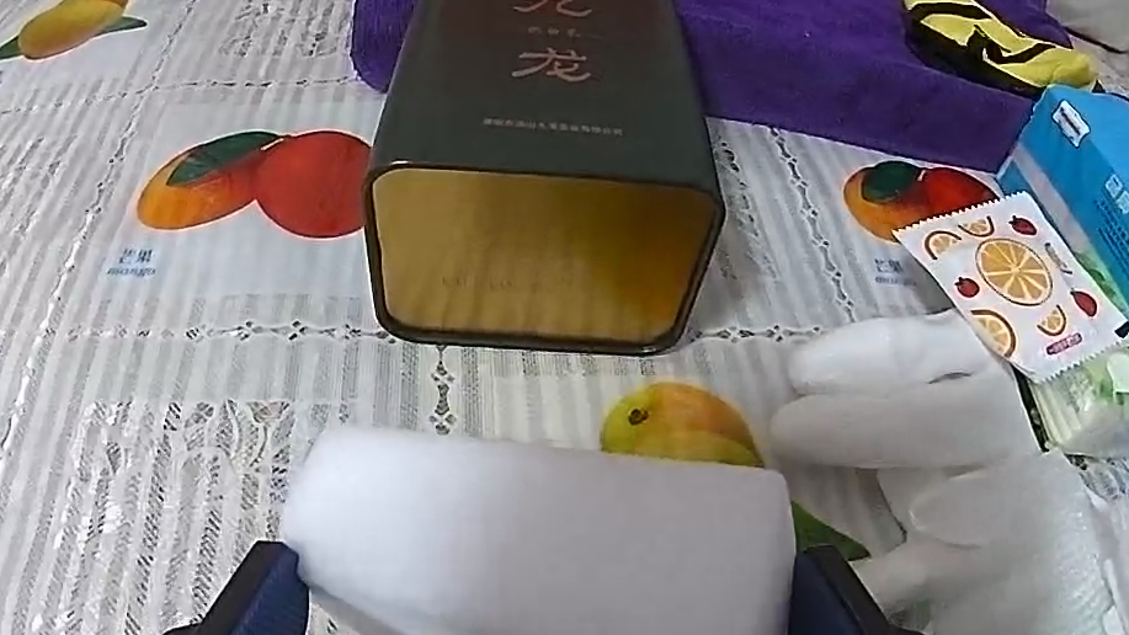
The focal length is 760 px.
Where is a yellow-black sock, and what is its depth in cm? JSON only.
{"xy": [990, 37], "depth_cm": 31.6}
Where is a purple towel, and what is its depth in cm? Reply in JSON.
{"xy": [781, 6], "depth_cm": 33.8}
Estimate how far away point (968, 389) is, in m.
0.178
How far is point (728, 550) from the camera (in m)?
0.105
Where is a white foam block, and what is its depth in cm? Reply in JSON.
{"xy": [547, 548], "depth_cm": 11.0}
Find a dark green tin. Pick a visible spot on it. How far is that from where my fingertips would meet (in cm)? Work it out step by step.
Where the fingertips would meet: at (544, 552), depth: about 13.1 cm
Dark green tin: at (547, 166), depth: about 15.5 cm
Ahead = object depth - fingertip depth = 15.5 - 13.1 = 2.4 cm
Right of the fingertips: about 0.1 cm
Down from the fingertips: about -7.4 cm
Total distance = sqrt(ahead^2 + right^2 + down^2) = sqrt(2.4^2 + 0.1^2 + (-7.4)^2) = 7.8 cm
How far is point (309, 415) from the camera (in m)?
0.184
